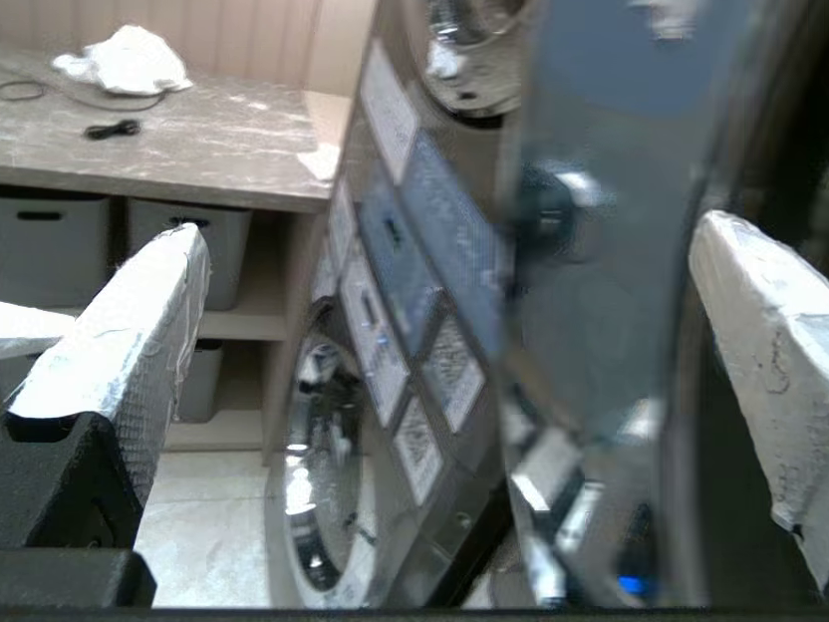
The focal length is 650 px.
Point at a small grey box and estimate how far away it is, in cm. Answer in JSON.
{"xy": [41, 229], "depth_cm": 125.3}
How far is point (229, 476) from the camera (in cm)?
170.7
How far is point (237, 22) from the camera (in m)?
1.529
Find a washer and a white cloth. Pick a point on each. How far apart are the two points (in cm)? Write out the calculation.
Washer: at (387, 500), depth ≈ 82.7 cm
White cloth: at (130, 65), depth ≈ 140.0 cm
Offset across the image ≈ 92.0 cm
Depth offset = 140.0 − 82.7 = 57.3 cm
Total distance = √(offset across the image² + depth offset²) = √(92.0² + 57.3²) = 108.4 cm
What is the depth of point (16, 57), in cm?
139.8
